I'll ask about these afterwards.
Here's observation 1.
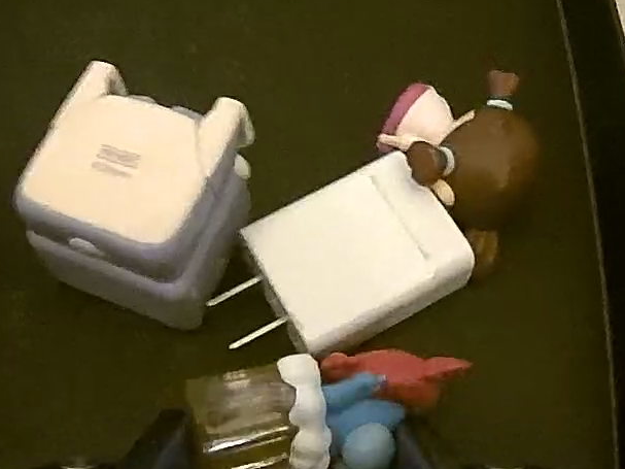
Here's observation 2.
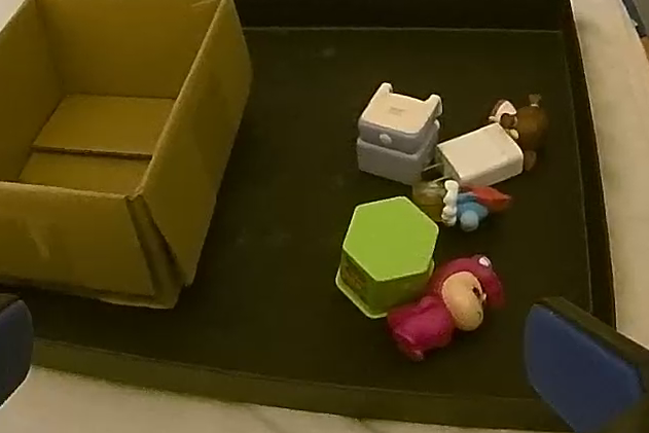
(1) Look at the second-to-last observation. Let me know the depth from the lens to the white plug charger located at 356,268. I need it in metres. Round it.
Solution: 0.17 m
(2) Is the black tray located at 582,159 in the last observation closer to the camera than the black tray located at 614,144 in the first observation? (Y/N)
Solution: N
